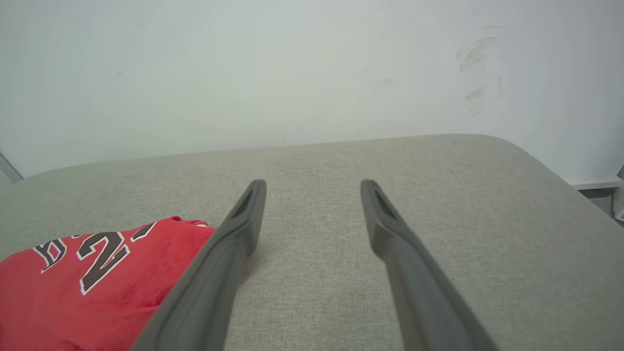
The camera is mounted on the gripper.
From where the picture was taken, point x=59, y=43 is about 53.9 centimeters away.
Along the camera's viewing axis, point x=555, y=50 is 49.1 centimeters out.
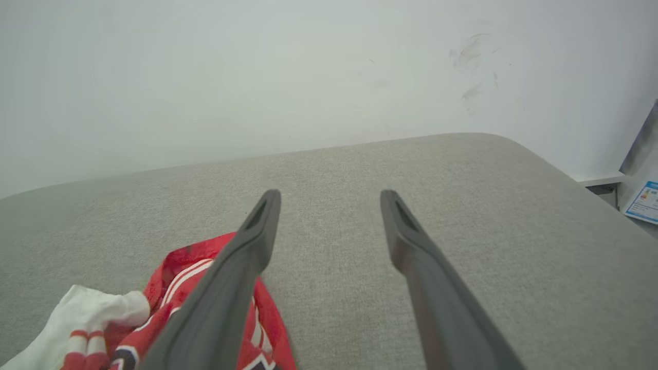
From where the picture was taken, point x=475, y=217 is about 27.1 centimeters away.
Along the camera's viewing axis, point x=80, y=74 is 53.2 centimeters out.
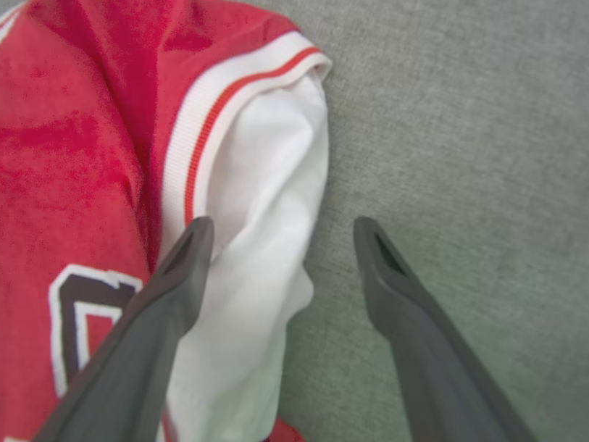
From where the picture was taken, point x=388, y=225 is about 12.2 centimeters away.
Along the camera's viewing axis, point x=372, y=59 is 12.7 centimeters out.
